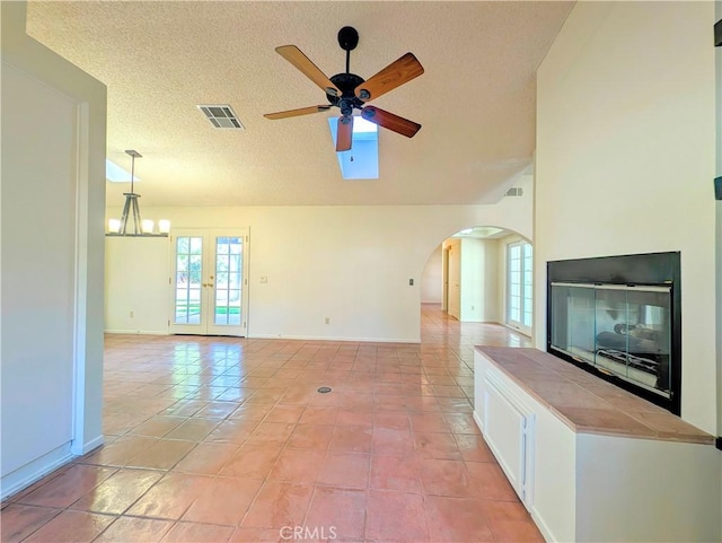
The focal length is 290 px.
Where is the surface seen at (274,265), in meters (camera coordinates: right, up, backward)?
(-1.71, 0.11, -5.84)

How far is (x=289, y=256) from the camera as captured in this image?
5.82 m

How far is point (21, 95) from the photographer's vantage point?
167 cm

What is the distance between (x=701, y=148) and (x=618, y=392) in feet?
3.72

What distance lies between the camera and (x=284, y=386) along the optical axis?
3320mm

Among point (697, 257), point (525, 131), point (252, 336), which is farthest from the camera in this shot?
point (252, 336)

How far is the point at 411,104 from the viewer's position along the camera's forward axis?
3107 mm

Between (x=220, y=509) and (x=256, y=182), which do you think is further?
(x=256, y=182)

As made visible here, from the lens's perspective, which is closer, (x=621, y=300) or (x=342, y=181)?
(x=621, y=300)

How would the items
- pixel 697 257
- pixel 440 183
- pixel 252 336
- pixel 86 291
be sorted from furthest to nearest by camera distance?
pixel 252 336
pixel 440 183
pixel 86 291
pixel 697 257

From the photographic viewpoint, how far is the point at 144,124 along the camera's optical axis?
3.56 metres

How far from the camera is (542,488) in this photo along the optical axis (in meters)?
1.41

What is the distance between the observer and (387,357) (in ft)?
15.1

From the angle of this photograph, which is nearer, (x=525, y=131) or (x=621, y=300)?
(x=621, y=300)

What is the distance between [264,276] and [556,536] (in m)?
5.45

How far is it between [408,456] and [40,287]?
257 centimetres

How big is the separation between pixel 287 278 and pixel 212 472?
163 inches

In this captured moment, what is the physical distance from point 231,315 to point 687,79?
251 inches

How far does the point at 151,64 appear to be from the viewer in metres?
2.67

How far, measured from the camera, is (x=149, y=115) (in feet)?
11.2

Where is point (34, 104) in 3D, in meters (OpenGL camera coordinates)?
(-1.91, 0.98, -1.72)

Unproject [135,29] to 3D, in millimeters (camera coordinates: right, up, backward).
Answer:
(-1774, 1903, -2316)

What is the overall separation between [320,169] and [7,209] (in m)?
3.42
